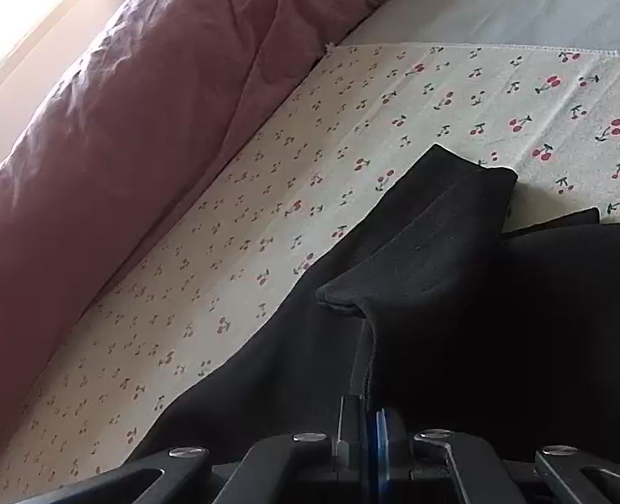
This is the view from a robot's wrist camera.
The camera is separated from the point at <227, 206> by 51 cm.
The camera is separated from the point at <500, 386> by 16 cm.
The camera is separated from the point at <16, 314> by 51 cm.
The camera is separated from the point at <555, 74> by 30 cm.
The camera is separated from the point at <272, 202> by 44 cm.
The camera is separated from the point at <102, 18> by 198 cm.
